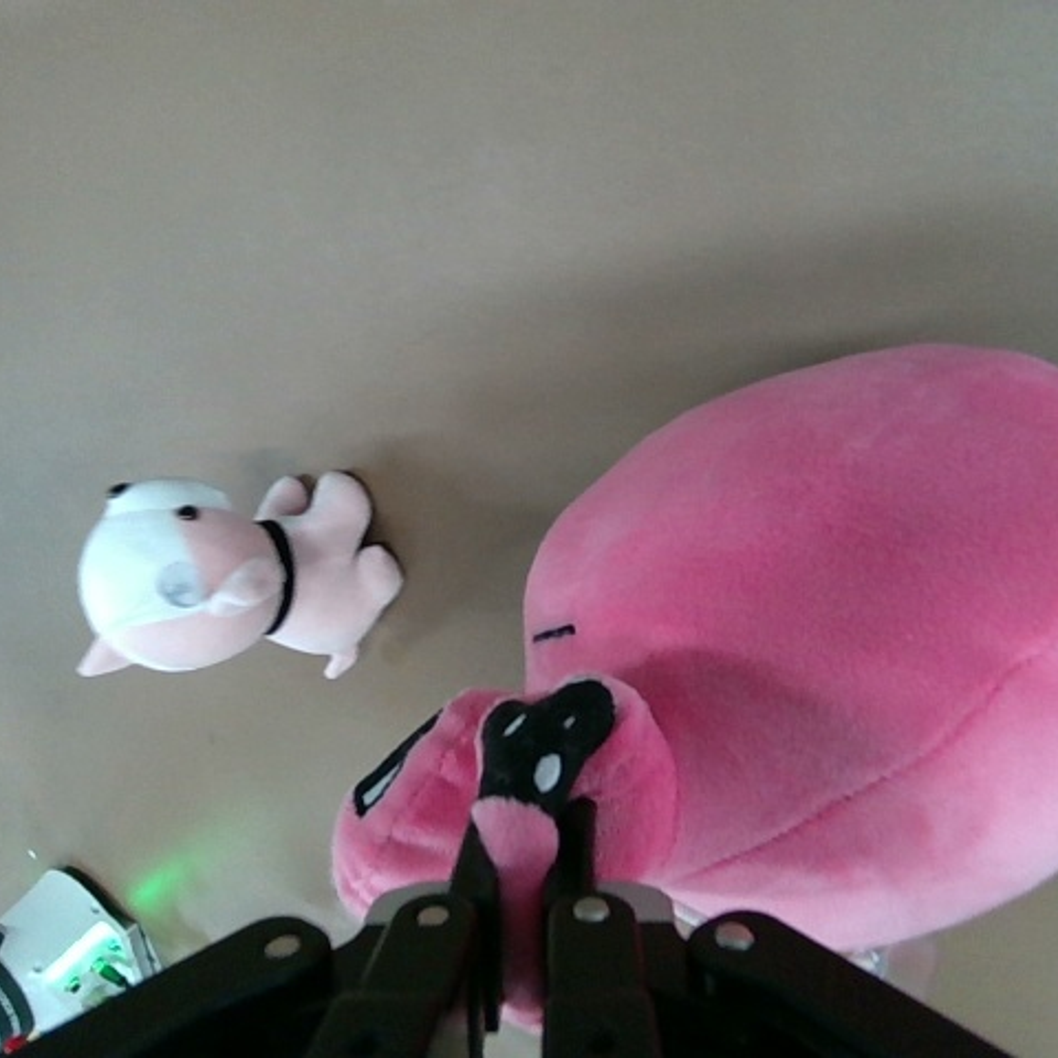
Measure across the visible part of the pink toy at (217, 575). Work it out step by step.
Physical size ≈ 18.9 cm
Edges: (80, 575), (400, 575)
Apparent size = 400 - 80 = 320 px
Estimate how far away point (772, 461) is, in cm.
23.3
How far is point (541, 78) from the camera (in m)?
0.416
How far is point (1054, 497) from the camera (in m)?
0.208
